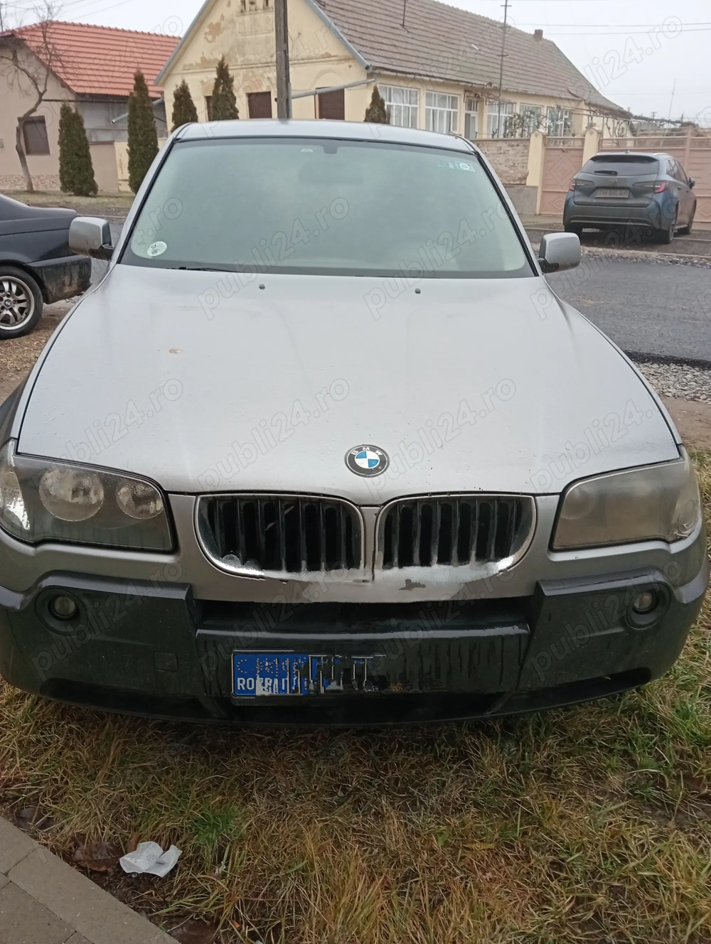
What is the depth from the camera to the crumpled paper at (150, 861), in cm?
171.6
